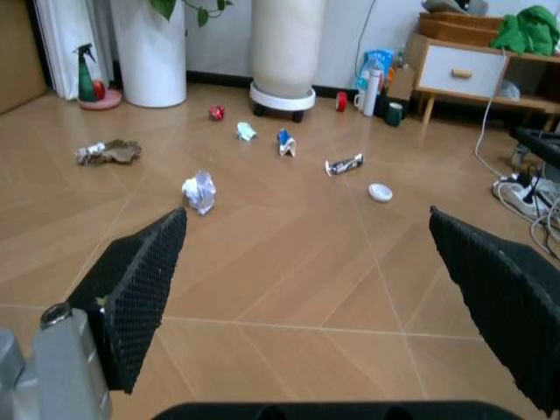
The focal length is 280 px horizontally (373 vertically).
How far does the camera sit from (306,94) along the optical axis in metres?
1.621

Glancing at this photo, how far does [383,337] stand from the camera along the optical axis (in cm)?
65.0

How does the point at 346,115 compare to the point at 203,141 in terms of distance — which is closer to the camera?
the point at 203,141

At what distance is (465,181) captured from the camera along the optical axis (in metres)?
1.273

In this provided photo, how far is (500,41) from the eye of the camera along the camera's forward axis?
5.400 ft

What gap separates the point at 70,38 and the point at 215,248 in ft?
4.137

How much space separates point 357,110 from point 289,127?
0.606 m

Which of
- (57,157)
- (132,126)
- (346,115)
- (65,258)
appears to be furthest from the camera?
(346,115)

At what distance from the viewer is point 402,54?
6.150 feet

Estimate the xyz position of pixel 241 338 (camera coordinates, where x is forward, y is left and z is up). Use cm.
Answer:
(61.2, 7.9, -20.8)

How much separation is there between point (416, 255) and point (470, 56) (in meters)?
1.285

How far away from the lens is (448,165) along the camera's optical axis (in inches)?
54.35

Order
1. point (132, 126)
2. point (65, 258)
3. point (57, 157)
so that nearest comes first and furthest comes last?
1. point (65, 258)
2. point (57, 157)
3. point (132, 126)

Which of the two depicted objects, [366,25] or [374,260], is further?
[366,25]

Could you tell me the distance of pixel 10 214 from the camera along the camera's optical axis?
0.807 meters

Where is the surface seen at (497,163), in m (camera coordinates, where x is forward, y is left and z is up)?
(1.469, -1.156, 0.188)

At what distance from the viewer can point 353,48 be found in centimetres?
190.5

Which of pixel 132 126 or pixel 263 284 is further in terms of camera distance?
pixel 132 126

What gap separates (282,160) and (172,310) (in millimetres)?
734

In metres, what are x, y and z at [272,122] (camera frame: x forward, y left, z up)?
(1.555, 0.032, 0.364)

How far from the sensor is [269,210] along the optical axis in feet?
3.161

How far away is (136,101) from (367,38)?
148.1 cm

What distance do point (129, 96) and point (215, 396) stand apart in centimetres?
143.2
